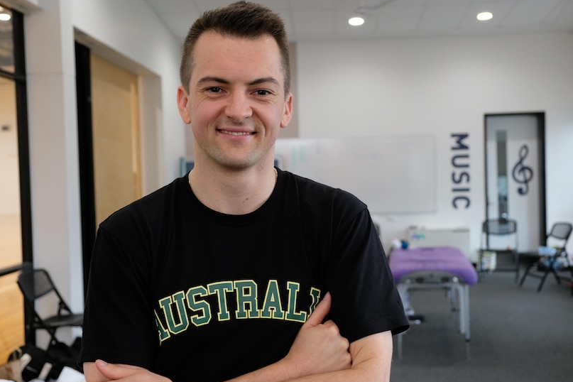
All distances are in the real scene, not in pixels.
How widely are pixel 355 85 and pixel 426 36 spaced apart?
1.23 meters

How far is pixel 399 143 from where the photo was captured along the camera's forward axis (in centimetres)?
797

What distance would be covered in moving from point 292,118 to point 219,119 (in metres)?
7.05

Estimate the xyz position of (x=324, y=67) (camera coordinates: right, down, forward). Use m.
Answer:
(0.56, -1.81, 8.08)

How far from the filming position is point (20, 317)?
4.17m

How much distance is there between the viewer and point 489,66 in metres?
7.91

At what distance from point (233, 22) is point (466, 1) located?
20.0 feet

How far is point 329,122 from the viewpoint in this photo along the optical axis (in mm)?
8055

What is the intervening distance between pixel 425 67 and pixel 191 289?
7.48 meters

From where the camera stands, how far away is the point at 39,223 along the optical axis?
4160 mm

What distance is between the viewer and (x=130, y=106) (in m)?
6.55

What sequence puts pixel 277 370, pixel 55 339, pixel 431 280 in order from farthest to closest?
pixel 431 280
pixel 55 339
pixel 277 370

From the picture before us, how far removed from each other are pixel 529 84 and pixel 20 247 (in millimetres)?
6875

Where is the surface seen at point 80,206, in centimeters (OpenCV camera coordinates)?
(-191, 15, 515)

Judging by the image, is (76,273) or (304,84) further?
(304,84)

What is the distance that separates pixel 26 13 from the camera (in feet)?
13.3

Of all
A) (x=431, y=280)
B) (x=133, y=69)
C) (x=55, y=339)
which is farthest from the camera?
(x=133, y=69)

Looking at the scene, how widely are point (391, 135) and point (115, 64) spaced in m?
3.97

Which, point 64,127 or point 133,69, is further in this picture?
point 133,69

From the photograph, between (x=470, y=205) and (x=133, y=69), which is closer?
(x=133, y=69)

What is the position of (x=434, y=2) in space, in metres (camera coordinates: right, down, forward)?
(1.75, -2.23, 6.54)

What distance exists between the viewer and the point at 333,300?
1155 mm

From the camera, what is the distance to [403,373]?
4.01 m
